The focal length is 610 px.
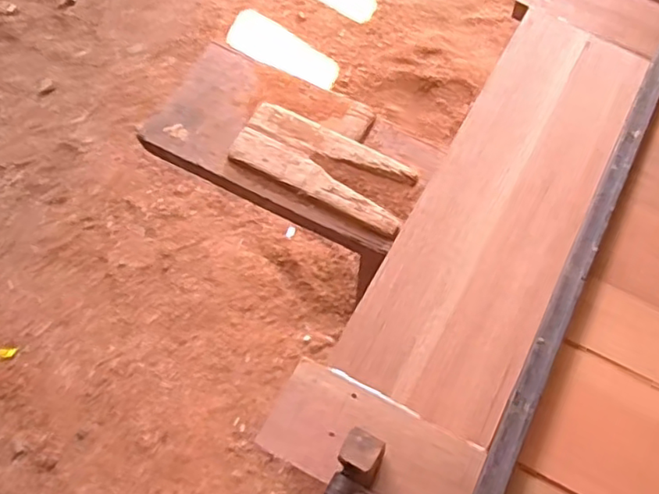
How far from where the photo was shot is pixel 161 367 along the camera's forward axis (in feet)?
4.78

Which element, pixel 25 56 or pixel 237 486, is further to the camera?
pixel 25 56

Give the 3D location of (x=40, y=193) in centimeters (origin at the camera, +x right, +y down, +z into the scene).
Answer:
(-72.6, -13.5, 165.9)

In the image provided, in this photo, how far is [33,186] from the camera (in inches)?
65.50

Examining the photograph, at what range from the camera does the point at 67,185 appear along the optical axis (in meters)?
1.66

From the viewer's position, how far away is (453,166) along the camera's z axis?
78.4 centimetres

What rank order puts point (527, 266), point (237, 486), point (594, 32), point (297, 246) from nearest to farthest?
point (527, 266)
point (594, 32)
point (237, 486)
point (297, 246)

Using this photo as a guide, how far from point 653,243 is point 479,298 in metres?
0.24

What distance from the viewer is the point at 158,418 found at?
141.6 centimetres

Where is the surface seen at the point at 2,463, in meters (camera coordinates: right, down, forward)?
(-0.703, 0.471, 1.422)

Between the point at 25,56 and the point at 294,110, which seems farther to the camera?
the point at 25,56

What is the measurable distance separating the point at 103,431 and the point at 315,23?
119.9 centimetres

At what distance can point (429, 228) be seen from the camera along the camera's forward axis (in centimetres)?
75.0

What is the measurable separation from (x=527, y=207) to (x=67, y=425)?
1.16 metres

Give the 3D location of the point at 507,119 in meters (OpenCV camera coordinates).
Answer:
(0.242, -0.174, 0.808)

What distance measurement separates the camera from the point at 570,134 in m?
0.79

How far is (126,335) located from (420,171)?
0.93m

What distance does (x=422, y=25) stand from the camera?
67.42 inches

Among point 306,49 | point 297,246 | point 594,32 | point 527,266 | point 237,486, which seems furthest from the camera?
point 306,49

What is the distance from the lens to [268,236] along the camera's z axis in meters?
1.57

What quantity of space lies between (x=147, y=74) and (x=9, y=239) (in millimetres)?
569

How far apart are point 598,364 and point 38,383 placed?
1.26 m
